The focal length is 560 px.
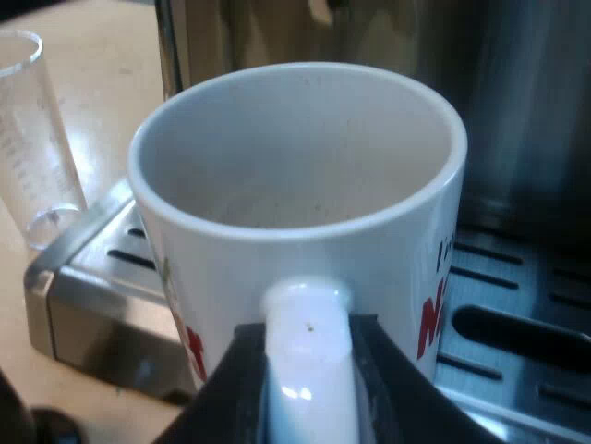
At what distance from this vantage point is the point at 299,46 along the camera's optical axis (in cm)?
25.3

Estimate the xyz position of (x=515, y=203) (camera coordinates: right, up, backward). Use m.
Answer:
(0.101, 0.013, -0.270)

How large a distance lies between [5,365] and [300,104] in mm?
214

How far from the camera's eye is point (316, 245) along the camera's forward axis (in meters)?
0.108

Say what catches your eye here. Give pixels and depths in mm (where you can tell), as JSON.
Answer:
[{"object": "mug", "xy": [295, 185], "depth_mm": 182}, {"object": "measuring glass", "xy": [32, 138]}]

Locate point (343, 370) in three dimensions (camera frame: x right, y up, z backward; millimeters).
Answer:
(7, -23, -93)

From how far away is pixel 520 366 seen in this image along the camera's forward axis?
210mm

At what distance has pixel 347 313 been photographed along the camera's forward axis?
0.110 m

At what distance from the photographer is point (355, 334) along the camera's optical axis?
101mm

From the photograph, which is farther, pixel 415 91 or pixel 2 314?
pixel 2 314

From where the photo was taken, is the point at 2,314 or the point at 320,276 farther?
the point at 2,314

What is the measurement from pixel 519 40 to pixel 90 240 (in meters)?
0.206

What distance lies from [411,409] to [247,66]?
22.6 centimetres

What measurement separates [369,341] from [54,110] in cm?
26.2

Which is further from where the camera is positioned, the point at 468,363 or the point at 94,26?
the point at 94,26

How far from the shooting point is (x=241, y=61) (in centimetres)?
27.3

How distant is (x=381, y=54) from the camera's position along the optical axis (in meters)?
0.226

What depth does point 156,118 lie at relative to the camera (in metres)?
0.145
